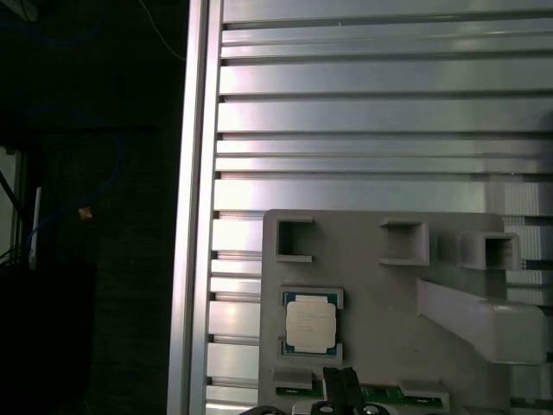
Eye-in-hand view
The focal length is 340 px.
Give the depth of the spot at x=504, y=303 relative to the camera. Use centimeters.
17.7 cm, roughly.
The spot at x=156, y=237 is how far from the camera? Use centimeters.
121.8 cm, roughly.
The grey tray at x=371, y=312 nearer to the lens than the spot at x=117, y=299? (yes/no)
yes
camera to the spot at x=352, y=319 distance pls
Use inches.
It's about 12.1 in away.
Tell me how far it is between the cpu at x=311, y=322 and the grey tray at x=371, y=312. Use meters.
approx 0.056 m
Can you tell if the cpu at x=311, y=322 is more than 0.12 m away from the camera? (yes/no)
yes
